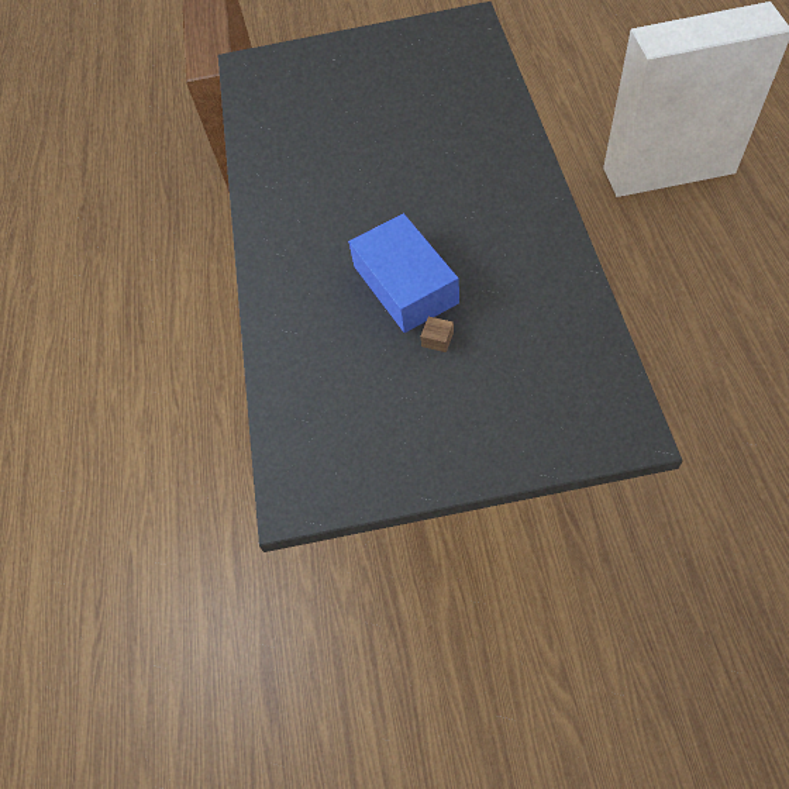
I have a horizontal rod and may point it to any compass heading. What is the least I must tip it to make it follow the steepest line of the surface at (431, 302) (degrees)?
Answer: 89 deg
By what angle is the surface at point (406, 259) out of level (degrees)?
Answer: 0 deg
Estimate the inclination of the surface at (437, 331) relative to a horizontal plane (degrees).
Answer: 1 deg
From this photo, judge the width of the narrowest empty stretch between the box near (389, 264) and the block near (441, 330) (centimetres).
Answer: 1.1 centimetres
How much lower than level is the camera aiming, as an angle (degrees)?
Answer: 59 deg
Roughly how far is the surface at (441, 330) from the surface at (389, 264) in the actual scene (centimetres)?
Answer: 13.0 centimetres
